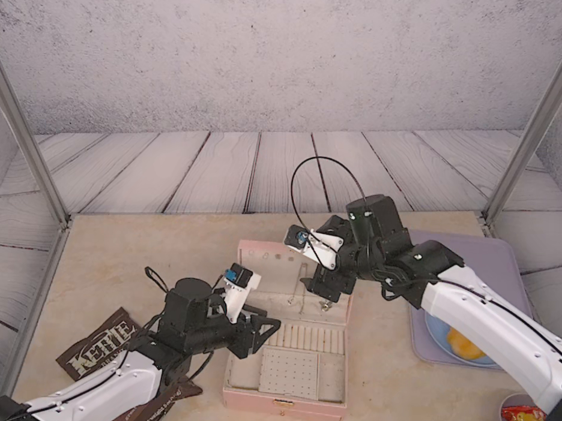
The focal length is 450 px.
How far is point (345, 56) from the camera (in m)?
0.941
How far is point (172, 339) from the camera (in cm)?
67.1
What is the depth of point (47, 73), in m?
0.966
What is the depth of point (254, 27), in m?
0.902
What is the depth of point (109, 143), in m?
1.099
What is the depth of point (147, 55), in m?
0.944
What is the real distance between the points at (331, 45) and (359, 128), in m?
0.220
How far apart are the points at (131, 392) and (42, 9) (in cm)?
75.1
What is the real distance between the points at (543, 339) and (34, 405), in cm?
54.1
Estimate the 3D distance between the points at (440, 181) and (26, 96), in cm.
102.3
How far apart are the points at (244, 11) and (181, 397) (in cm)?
75.5
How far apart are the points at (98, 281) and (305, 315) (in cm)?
51.7
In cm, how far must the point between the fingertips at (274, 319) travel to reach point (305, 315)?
13.5
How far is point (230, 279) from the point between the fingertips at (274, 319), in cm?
14.1
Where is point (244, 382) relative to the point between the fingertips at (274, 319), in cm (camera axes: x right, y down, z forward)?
-5.5, 12.9, 5.6
